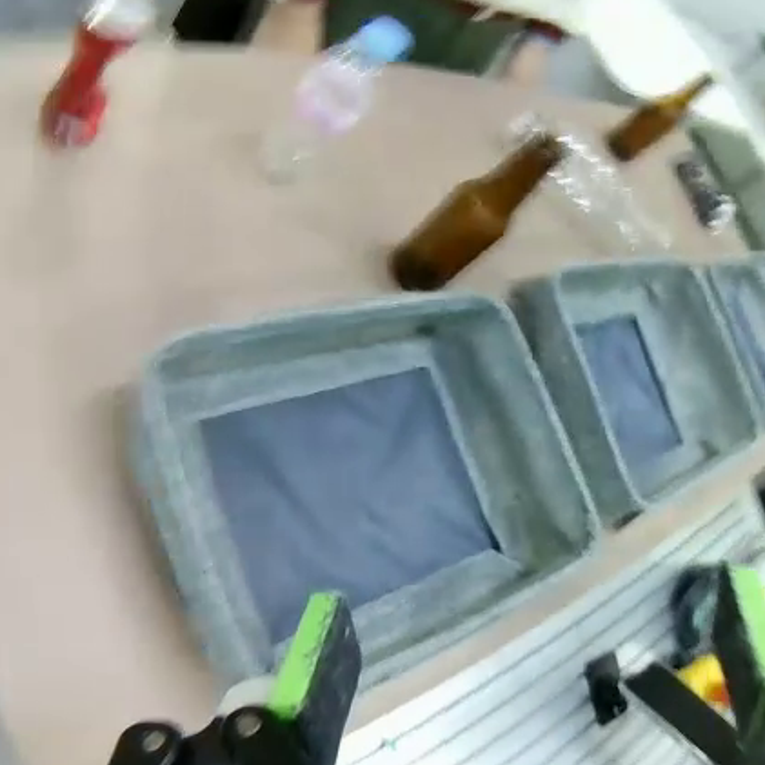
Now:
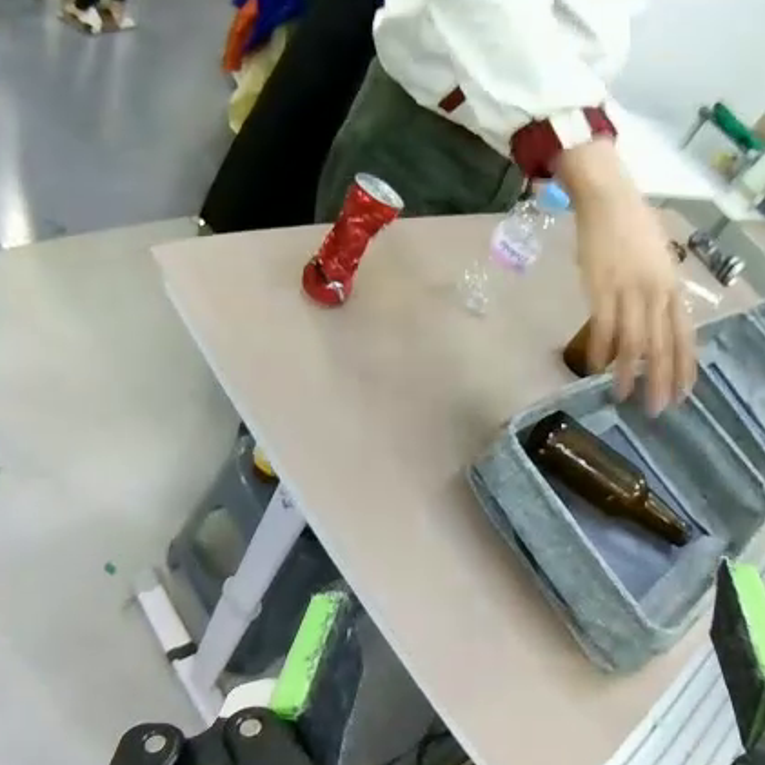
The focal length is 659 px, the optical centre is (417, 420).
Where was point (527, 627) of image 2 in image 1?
[138, 617]
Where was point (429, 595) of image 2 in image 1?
[14, 542]
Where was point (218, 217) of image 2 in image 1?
[189, 29]
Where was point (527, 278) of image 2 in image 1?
[396, 149]
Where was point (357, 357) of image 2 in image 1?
[68, 213]
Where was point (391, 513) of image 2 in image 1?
[7, 426]
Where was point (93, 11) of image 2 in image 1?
out of view
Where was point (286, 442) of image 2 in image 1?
out of view
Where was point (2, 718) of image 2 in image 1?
out of view
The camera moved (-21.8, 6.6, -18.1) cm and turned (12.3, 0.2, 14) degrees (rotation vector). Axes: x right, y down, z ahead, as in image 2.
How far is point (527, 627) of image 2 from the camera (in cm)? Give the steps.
Same point in image 1: (138, 617)
Lens distortion: too large to triangulate
Depth by eye ≈ 51.0 cm
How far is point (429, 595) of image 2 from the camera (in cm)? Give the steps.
Same point in image 1: (14, 542)
Lens distortion: too large to triangulate
Depth by eye ≈ 49.0 cm
